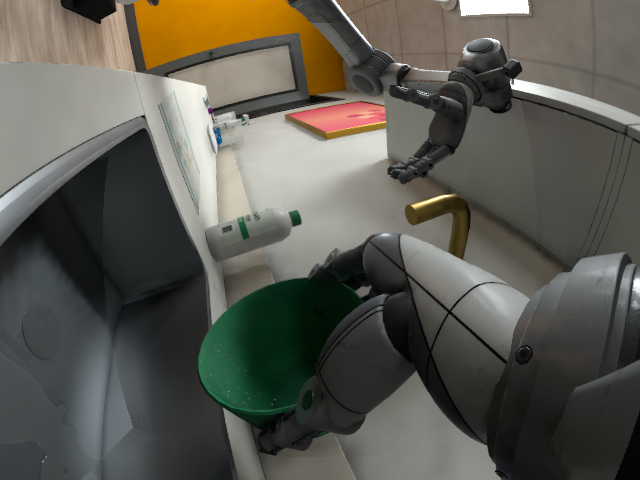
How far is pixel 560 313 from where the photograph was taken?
0.117 feet

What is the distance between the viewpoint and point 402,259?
0.321 ft

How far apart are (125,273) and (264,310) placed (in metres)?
0.29

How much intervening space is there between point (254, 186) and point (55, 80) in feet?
2.92

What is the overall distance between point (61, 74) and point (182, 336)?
0.30m

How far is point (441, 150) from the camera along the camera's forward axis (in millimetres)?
370

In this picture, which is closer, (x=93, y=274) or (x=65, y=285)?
(x=65, y=285)

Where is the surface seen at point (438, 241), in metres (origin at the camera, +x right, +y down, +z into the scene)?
(0.263, 0.003, 0.576)

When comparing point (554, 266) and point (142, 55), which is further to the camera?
point (142, 55)

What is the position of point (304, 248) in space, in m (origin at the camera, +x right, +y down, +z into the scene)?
(-0.035, 0.019, 0.625)

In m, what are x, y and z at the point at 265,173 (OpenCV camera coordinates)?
(-0.217, -0.264, 1.065)

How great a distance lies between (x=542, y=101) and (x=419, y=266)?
0.56 m

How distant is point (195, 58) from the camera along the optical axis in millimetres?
2598

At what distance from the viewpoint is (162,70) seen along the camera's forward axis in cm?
251.7

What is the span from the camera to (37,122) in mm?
77

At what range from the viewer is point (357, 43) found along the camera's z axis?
522mm

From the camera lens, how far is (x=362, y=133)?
1.38 meters

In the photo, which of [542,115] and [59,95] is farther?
[542,115]

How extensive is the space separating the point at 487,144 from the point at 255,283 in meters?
0.62

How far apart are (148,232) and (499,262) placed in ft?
2.08

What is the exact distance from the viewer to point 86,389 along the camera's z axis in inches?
7.84

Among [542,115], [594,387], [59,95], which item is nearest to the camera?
[594,387]

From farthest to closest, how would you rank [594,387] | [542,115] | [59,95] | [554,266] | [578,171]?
[554,266]
[542,115]
[578,171]
[59,95]
[594,387]
